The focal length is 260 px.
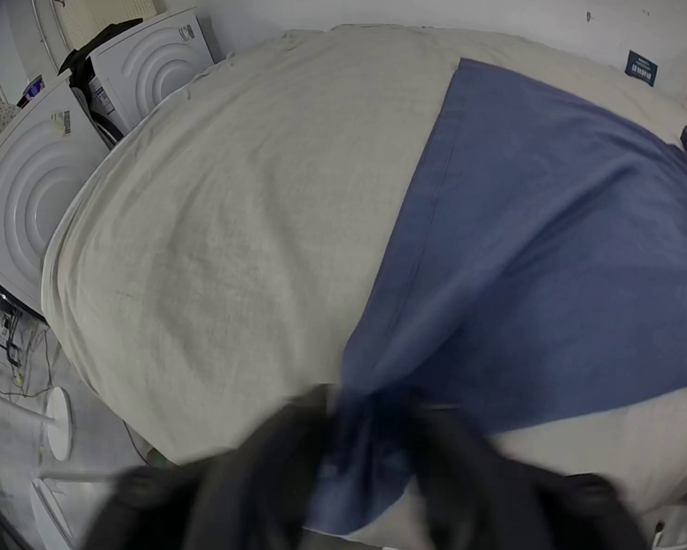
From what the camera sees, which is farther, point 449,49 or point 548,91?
point 449,49

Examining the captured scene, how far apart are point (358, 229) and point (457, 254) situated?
0.067 meters

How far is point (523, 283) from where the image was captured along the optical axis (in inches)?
5.56

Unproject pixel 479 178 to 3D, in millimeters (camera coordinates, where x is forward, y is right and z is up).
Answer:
(180, 105, 76)

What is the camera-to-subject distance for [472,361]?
0.133 meters

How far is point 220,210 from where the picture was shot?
218 mm

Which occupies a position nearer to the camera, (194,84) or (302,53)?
(302,53)

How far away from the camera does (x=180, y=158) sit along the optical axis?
298mm

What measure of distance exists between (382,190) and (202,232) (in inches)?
6.13

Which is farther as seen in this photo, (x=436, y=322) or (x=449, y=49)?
(x=449, y=49)

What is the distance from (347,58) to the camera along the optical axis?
382 millimetres

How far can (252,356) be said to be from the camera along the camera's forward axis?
0.491 feet

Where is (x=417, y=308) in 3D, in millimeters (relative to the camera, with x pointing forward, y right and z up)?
(146, 42, -19)

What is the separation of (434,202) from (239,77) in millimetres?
573

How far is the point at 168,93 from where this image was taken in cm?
73.2

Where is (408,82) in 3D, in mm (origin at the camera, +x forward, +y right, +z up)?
(278, 79, 252)

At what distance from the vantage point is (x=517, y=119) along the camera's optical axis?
8.27 inches

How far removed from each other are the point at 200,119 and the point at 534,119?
0.488 meters

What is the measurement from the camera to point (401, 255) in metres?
0.162

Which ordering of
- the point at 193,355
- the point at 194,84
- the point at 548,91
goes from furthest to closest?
the point at 194,84 → the point at 548,91 → the point at 193,355

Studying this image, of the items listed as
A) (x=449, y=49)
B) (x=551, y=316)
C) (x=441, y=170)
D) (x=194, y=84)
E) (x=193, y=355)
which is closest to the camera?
(x=551, y=316)

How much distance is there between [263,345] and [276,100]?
13.27 inches

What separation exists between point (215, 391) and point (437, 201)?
0.646 feet
